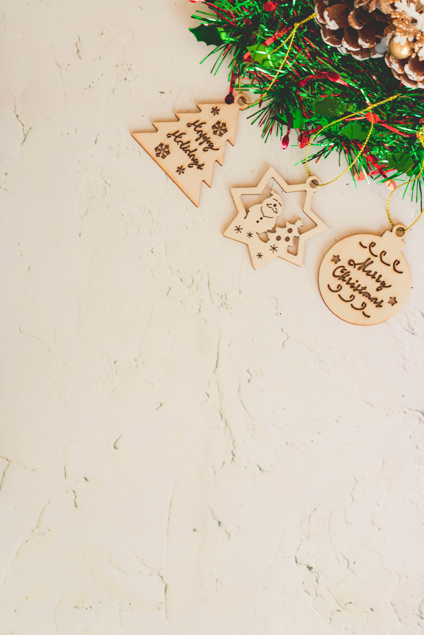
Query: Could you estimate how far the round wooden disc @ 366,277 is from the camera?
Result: ~26.3 cm.
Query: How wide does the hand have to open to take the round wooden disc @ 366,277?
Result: ~5.3 cm.
